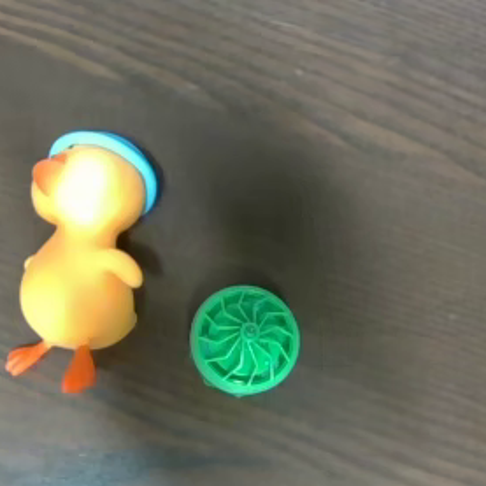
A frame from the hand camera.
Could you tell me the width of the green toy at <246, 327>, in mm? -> 51 millimetres.
